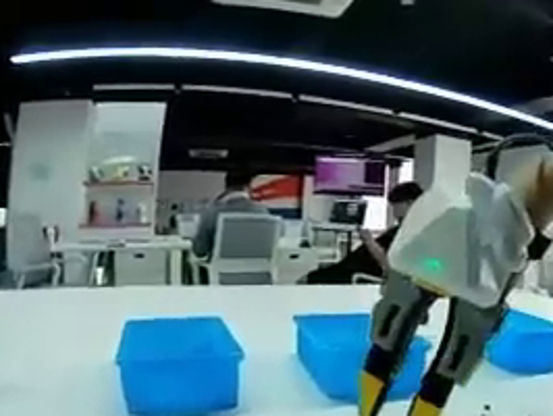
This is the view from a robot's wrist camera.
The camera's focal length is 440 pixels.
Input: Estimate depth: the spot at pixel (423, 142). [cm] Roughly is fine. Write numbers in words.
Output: Four hundred seventy-nine centimetres
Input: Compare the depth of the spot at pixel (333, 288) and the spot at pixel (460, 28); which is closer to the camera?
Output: The spot at pixel (333, 288)
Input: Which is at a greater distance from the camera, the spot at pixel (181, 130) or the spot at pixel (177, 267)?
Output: The spot at pixel (181, 130)
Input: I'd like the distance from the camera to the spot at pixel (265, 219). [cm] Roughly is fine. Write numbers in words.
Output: Two hundred eighty-eight centimetres
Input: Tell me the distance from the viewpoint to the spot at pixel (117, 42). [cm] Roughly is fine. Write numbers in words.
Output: Three hundred sixty centimetres
